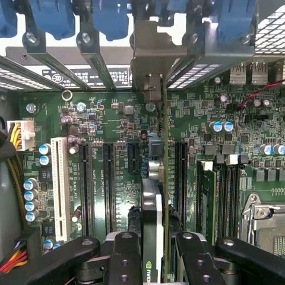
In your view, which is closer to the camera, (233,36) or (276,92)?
(233,36)

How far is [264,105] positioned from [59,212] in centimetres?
19.0

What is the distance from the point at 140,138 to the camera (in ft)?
0.658

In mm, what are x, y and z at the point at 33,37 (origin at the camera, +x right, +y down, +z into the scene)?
(-40, -39, 86)

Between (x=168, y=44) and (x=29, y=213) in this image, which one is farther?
(x=29, y=213)

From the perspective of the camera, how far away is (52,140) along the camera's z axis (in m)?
0.186

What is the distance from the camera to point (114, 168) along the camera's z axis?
0.202 meters

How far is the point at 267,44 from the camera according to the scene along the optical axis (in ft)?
0.468

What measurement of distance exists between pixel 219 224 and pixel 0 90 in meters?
0.212

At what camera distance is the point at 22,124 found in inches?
6.84

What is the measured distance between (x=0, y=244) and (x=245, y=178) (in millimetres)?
208

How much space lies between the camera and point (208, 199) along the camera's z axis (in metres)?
0.187

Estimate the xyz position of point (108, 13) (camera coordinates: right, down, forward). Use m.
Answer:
(-0.011, -0.042, 0.075)

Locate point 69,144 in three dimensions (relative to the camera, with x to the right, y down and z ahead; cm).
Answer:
(-6.1, 0.1, 19.3)

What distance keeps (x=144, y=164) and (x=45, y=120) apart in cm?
9.1

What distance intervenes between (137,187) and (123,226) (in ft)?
0.122

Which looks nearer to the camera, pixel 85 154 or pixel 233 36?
pixel 233 36

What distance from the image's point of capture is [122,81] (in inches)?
6.59

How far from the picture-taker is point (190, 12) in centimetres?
8.7

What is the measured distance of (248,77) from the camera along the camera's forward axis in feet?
0.616

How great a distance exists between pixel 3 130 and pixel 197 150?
0.160 m
